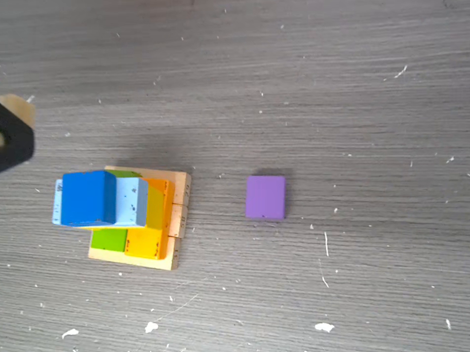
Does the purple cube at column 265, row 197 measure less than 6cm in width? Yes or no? yes
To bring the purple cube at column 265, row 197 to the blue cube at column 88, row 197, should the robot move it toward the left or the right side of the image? left
